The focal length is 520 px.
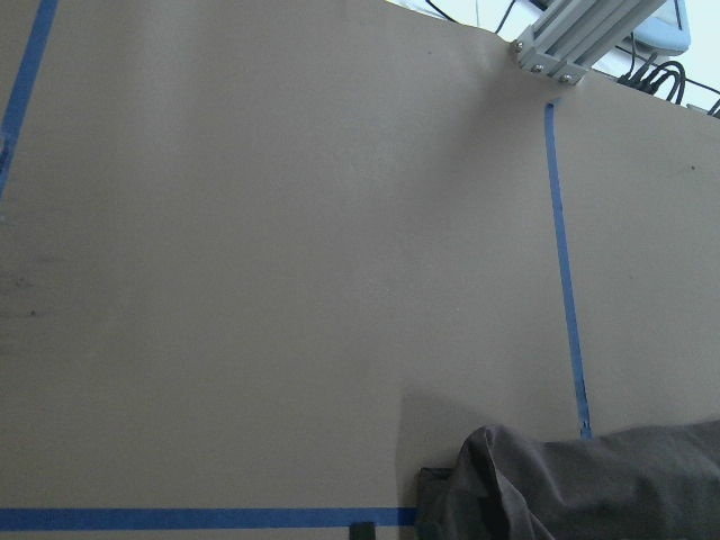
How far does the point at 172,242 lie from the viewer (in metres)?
0.316

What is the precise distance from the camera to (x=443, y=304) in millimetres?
374

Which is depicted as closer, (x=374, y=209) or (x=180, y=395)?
(x=180, y=395)

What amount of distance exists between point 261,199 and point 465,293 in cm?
16.0

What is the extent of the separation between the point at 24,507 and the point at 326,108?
1.004ft

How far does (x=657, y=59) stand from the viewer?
2.432 ft

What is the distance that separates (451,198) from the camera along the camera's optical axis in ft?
1.335

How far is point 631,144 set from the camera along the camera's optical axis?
51.2 cm

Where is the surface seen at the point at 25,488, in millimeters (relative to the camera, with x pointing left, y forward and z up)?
(163, 252, -105)

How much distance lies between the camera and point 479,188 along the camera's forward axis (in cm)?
42.1

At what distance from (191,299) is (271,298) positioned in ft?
0.157

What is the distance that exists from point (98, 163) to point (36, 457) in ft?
0.548

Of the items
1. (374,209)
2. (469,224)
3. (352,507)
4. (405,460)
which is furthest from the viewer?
(469,224)

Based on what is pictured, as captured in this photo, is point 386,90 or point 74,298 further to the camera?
point 386,90

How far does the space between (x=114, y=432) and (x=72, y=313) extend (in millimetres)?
68

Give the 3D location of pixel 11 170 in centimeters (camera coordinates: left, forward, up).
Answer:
(19.8, 29.5, 5.8)

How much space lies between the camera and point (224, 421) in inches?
11.64

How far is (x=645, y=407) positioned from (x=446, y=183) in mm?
238

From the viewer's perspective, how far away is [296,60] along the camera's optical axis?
394 millimetres

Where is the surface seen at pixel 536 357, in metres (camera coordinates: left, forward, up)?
(-0.131, 0.390, -0.063)

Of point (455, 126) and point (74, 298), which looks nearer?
point (74, 298)

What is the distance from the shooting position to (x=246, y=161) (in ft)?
1.154

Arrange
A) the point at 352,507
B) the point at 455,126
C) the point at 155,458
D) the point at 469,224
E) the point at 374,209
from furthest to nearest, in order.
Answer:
1. the point at 455,126
2. the point at 469,224
3. the point at 374,209
4. the point at 352,507
5. the point at 155,458
